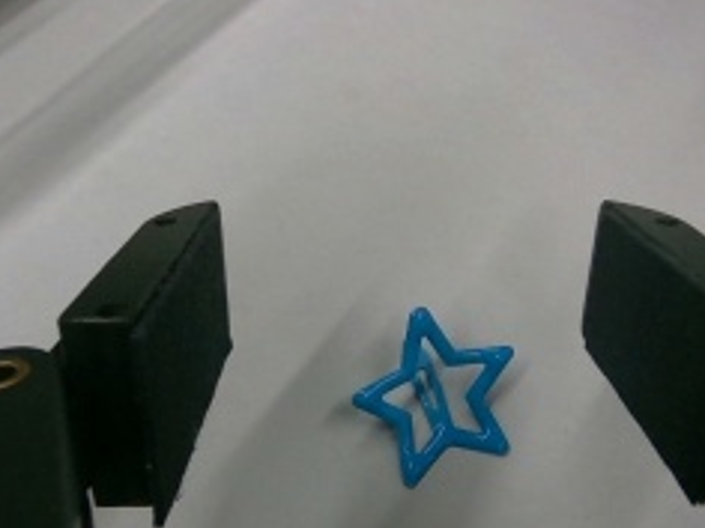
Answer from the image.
1. What distance is there between pixel <676, 431> and pixel <156, 341>, in cm? Roughly is fine.
Roughly 7 centimeters
2. What is the distance between the camera and pixel <467, 225>, in cm? Roughly is fine.
Roughly 15 centimeters
3. how far away is pixel <467, 225> from pixel <557, 117>
Measure in cm. Roughly is fine.
Roughly 4 centimeters
4. Which is nearer in depth, pixel <676, 431> or pixel <261, 511>?
Pixel <676, 431>
5. Depth estimate for pixel <557, 117>, please. Measure in cm. Roughly is fine.
Roughly 16 centimeters
6. Taking pixel <156, 341> as the closer one, how much farther is pixel <581, 144>, in cm? Roughly is fine.
Roughly 9 centimeters
7. Please report the distance between the lens and pixel <67, 284>. Measure in cm. Roughly is fine.
Roughly 14 centimeters
